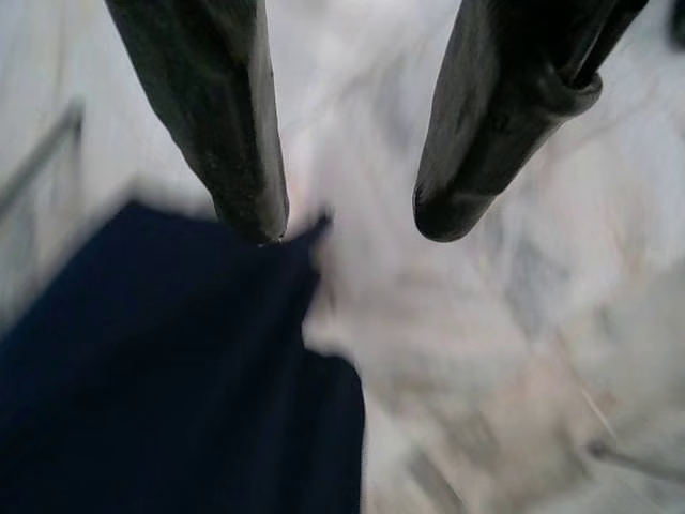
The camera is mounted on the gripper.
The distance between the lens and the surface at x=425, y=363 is 777 mm.
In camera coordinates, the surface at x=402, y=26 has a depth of 605 mm.
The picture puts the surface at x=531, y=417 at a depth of 791 mm.
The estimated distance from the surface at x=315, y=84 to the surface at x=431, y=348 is 488 mm.
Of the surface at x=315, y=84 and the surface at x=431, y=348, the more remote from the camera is the surface at x=431, y=348.
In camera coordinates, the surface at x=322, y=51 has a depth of 627 mm.
